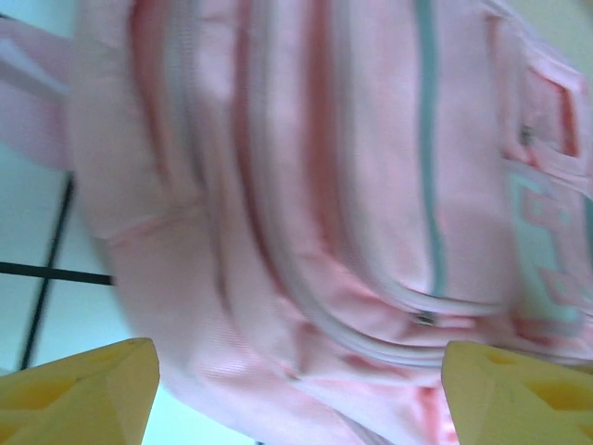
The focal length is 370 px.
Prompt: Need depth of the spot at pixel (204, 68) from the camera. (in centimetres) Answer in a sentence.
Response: The distance from the camera to the spot at pixel (204, 68) is 14.2cm.

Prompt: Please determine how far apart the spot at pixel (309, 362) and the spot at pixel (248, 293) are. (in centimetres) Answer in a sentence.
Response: Measured in 3D, the distance from the spot at pixel (309, 362) to the spot at pixel (248, 293) is 3.8cm.

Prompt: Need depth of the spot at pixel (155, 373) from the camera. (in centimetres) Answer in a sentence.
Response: The spot at pixel (155, 373) has a depth from the camera of 9.4cm.

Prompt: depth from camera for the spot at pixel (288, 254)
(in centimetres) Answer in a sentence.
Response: The spot at pixel (288, 254) is at a depth of 14.7cm.

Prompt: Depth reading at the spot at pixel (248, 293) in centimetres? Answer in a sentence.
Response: From the lens, the spot at pixel (248, 293) is about 14.7cm away.

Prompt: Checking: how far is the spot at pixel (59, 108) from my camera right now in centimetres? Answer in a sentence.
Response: From where the picture was taken, the spot at pixel (59, 108) is about 15.5cm away.

